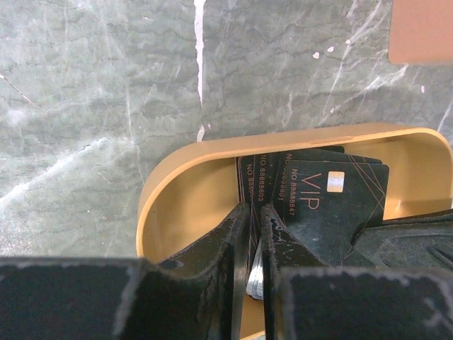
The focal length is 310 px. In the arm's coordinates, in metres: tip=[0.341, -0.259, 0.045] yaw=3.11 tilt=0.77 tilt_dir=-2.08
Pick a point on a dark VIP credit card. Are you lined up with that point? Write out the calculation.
Dark VIP credit card: pixel (335, 190)
Going straight down, the gripper lands at: (234, 191)
Error right in the picture ≈ 0.043 m
Error up in the picture ≈ 0.006 m
Picture right, in the arm's axes = (cos(yaw), sin(yaw)) = (cos(3.11), sin(3.11)) = (-1.000, 0.032)
Picture up, in the arm's axes = (-sin(yaw), cos(yaw)) = (-0.032, -1.000)
Move = error right × picture right + error up × picture up = 0.043 × (-1.000, 0.032) + 0.006 × (-0.032, -1.000) = (-0.043, -0.005) m
Goal = tip + move = (0.341, -0.259) + (-0.043, -0.005) = (0.298, -0.264) m
Length of the move = √((-0.043)² + (-0.005)²) = 0.043 m
Lined up (within 0.02 m)? 0.043 ≥ 0.02, so no
